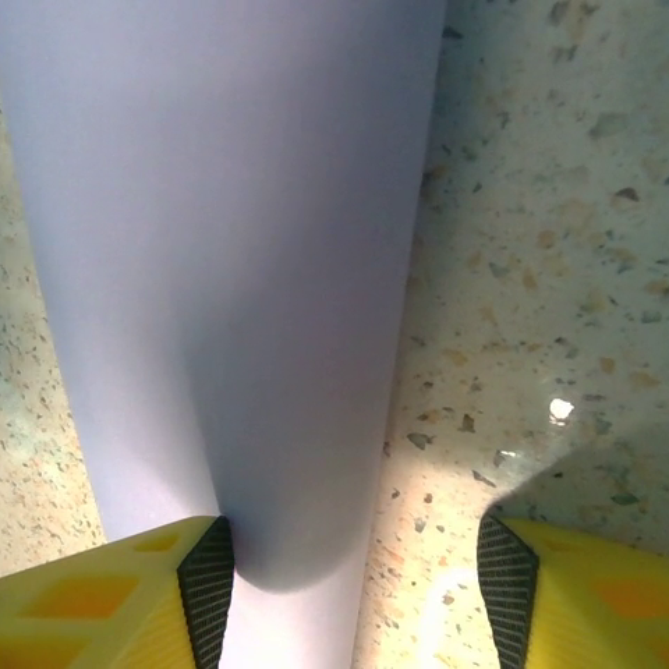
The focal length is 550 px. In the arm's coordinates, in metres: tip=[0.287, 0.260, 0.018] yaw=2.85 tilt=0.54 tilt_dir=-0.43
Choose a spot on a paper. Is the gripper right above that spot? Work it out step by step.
Paper: at (219, 154)
Spot straight below the gripper: (382, 513)
Error right in the image ≈ -0.015 m
Error up in the image ≈ 0.063 m
Image right, in the arm's axes = (cos(yaw), sin(yaw)) = (cos(2.85), sin(2.85)) = (-0.958, 0.287)
Image up, in the arm's axes = (-sin(yaw), cos(yaw)) = (-0.287, -0.958)
Move = error right × image right + error up × image up = -0.015 × (-0.958, 0.287) + 0.063 × (-0.287, -0.958) = (-0.004, -0.065) m
Goal = tip + move = (0.287, 0.260) + (-0.004, -0.065) = (0.283, 0.195) m
Length of the move = √((-0.004)² + (-0.065)²) = 0.065 m
Lined up (within 0.02 m)? 0.065 ≥ 0.02, so no
